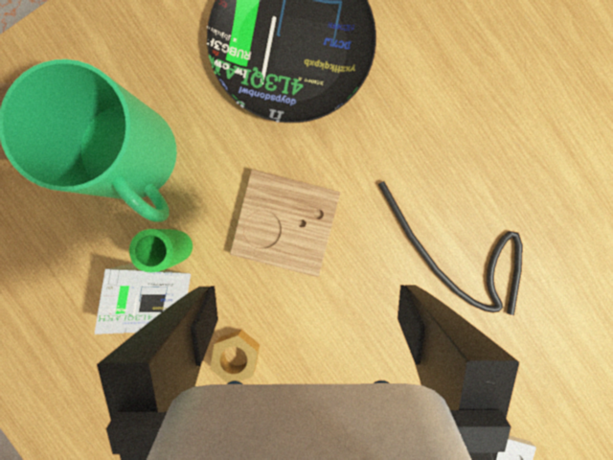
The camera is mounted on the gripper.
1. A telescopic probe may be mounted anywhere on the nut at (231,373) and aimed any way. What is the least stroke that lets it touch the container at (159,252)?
3.0 in
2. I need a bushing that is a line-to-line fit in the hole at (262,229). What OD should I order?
1.4 in
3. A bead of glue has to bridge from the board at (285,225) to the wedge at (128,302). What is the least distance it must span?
1.7 in
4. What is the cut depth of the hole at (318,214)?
0.2 in
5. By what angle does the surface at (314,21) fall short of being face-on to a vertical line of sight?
0°
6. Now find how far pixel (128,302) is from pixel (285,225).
5.8 in
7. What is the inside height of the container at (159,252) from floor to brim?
2.2 in
